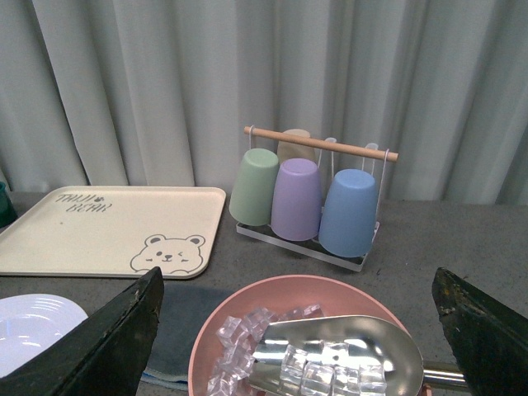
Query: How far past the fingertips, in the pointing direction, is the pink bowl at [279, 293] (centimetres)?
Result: about 18.8 centimetres
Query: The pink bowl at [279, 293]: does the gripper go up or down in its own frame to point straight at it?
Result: down
